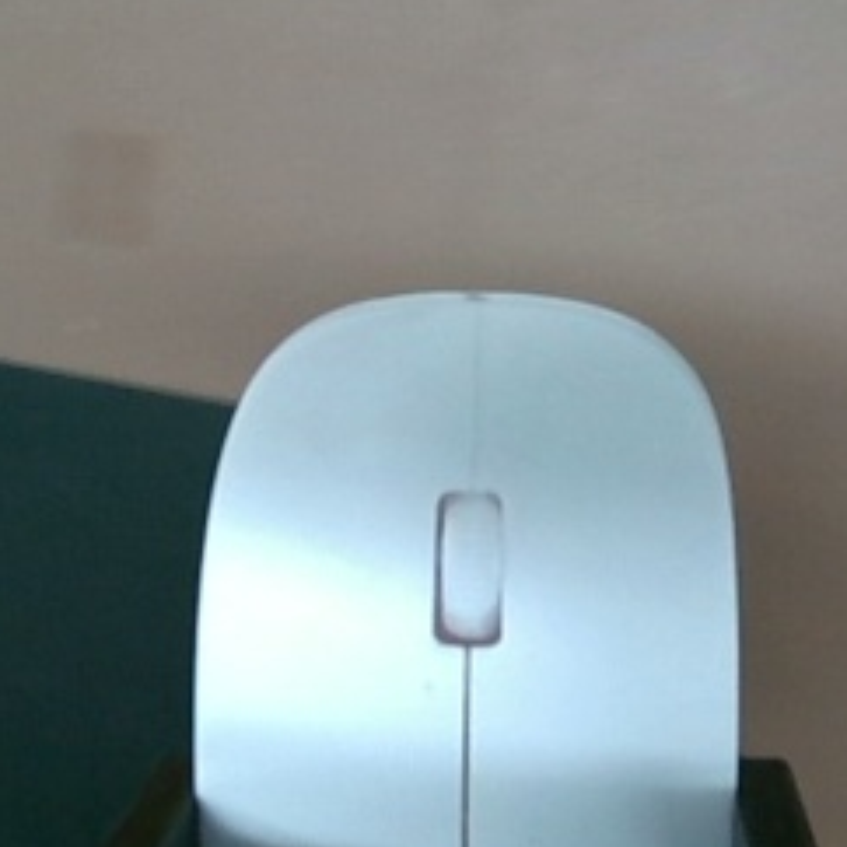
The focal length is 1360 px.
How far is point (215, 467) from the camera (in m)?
0.36
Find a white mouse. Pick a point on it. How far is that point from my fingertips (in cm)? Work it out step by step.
Where the fingertips would meet: pixel (468, 825), depth ~ 16.4 cm
White mouse: pixel (467, 684), depth ~ 14.6 cm
Forward = object depth - fingertip depth = 14.6 - 16.4 = -1.8 cm
Right of the fingertips ~ 0.1 cm
Down from the fingertips ~ -2.2 cm
Total distance = sqrt(forward**2 + right**2 + down**2) = sqrt((-1.8)**2 + 0.1**2 + (-2.2)**2) = 2.8 cm
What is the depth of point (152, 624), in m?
0.37
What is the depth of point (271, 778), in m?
0.15
